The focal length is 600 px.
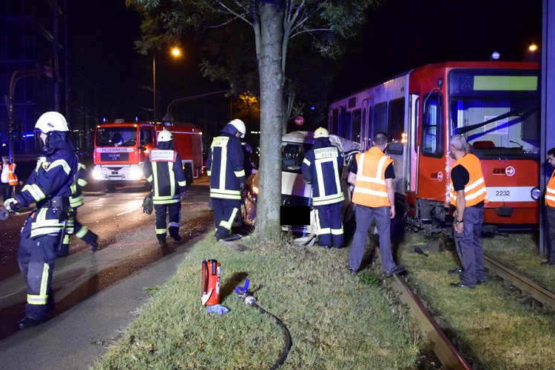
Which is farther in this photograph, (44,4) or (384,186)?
(44,4)

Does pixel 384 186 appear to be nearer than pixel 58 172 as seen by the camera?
No

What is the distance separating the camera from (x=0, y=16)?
136 feet

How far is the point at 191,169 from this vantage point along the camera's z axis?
1178 inches

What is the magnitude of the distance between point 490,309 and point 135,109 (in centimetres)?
5249

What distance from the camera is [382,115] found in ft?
43.6

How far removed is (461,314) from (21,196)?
4.67m

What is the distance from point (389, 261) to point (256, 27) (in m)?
4.81

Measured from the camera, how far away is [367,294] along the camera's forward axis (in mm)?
6972

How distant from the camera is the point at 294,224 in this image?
11.1 metres

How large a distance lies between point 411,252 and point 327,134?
104 inches

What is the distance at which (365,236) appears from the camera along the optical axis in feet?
26.2

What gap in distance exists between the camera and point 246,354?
15.7ft

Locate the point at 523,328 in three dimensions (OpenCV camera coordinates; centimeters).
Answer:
(242, 142, 581)

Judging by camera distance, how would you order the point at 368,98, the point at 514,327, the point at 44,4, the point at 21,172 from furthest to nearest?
the point at 44,4 > the point at 21,172 > the point at 368,98 > the point at 514,327

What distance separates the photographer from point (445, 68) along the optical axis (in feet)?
32.7

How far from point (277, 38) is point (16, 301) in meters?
5.45

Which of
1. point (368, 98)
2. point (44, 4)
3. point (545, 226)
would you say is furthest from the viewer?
point (44, 4)

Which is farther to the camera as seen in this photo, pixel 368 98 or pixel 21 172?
pixel 21 172

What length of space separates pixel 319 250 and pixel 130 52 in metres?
50.2

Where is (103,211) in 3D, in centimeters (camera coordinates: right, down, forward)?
(-495, 75, 1724)

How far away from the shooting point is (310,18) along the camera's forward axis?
1161cm

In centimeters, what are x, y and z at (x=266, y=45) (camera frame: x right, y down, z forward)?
(-18, -225, 962)
